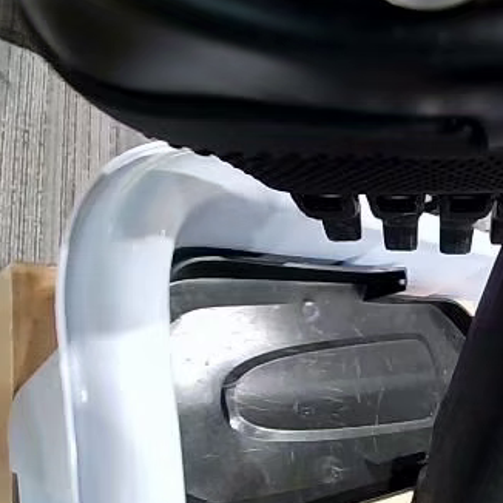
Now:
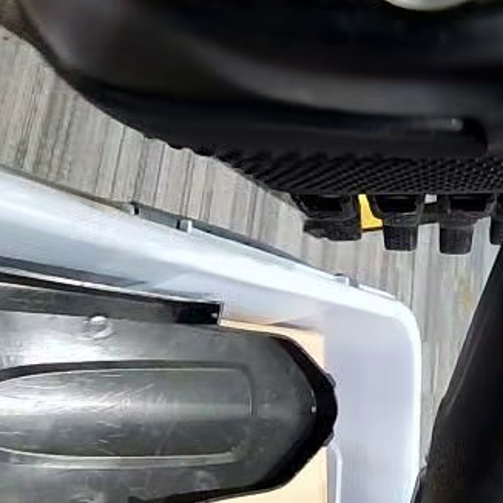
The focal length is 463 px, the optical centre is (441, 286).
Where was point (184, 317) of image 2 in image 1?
[369, 294]
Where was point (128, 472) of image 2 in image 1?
[360, 441]
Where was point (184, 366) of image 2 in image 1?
[377, 341]
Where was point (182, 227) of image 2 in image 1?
hidden
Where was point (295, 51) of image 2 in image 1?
on the gripper
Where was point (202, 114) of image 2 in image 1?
on the gripper
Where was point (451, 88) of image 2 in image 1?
on the gripper
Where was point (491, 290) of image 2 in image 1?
on the gripper
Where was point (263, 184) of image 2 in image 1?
on the gripper
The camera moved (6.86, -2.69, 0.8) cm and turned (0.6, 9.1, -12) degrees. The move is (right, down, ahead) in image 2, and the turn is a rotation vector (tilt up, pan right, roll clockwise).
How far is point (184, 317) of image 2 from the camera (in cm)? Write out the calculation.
Match in image 1: (369, 294)
Lens distortion: small
Corrected for the turn = (369, 294) rotated by (-0.6, -9.1, 12) degrees = (291, 276)
Shift in x = 291 - 184 = 107 px
Pixels from centre = 291 - 441 = -150 px
Depth = (focal length × move right - pixels from centre × move ahead) / shift = (463 × 6.86 - (-150) × 0.8) / 107 = (3176.18 - (-120)) / 107 = 3296.18 / 107 = 30.8 cm
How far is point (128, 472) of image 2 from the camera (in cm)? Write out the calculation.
Match in image 1: (360, 441)
Lens distortion: small
Corrected for the turn = (360, 441) rotated by (-0.6, -9.1, 12) degrees = (248, 425)
Shift in x = 248 - 128 = 120 px
Pixels from centre = 248 - 441 = -193 px
Depth = (focal length × move right - pixels from centre × move ahead) / shift = (463 × 6.86 - (-193) × 0.8) / 120 = (3176.18 - (-154.4)) / 120 = 3330.58 / 120 = 27.8 cm
